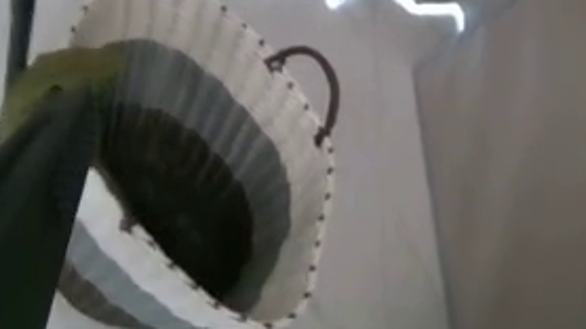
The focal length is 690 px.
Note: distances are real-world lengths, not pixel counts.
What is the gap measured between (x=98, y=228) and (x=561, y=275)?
80.2 centimetres

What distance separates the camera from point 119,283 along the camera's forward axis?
93.0 centimetres

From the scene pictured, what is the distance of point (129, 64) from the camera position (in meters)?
1.057

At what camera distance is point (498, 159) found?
137.7cm

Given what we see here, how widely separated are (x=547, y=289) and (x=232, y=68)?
27.07 inches

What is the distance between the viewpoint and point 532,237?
1.269 metres

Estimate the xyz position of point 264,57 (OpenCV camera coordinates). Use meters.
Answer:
(-0.039, -0.149, 0.949)

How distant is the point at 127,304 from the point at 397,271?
2.036 feet

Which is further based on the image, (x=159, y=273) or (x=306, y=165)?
(x=306, y=165)

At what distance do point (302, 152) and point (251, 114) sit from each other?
124 mm

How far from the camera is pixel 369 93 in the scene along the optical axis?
1.569 meters

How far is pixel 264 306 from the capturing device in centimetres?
89.8

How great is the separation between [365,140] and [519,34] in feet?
1.298

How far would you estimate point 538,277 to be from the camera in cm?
123.9

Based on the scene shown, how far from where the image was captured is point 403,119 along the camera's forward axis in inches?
62.17

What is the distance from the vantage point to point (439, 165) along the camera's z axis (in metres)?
1.516

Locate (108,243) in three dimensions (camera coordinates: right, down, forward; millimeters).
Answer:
(-229, 98, 856)

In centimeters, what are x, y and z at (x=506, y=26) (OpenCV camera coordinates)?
(45.8, -29.5, 143.3)

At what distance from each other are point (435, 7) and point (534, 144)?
22.41 inches
